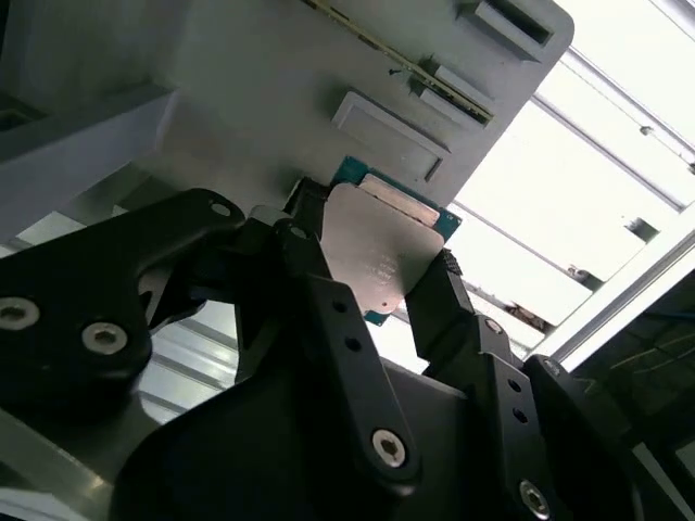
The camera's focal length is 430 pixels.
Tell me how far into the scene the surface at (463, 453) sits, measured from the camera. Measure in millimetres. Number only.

79

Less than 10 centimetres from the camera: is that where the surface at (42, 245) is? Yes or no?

Yes.

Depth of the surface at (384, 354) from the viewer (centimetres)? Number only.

28.5

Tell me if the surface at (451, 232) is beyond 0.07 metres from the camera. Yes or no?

Yes.

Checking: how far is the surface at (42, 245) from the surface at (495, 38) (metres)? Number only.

0.184

